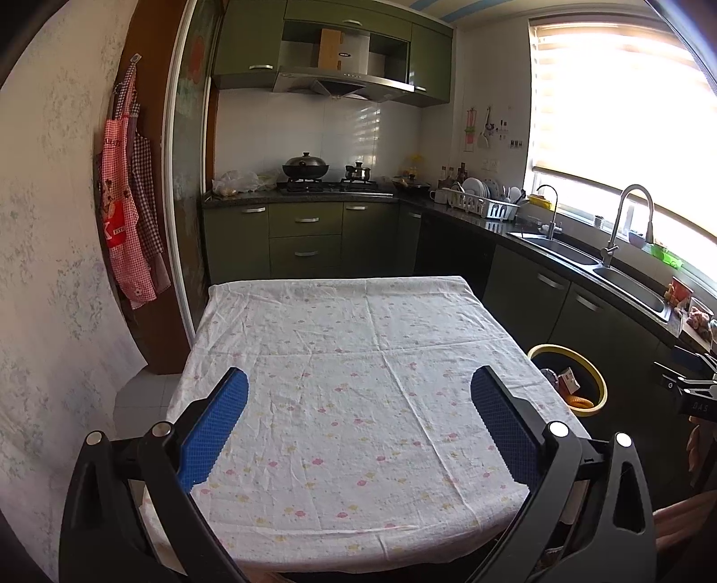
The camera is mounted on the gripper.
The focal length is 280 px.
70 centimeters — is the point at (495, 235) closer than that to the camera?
no
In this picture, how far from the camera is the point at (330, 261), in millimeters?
It's 1802 millimeters away.
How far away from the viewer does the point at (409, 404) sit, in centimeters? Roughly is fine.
Close to 35 centimeters.
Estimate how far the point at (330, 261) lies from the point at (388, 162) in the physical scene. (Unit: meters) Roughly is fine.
Looks like 1.06 meters.
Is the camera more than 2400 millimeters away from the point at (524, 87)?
no
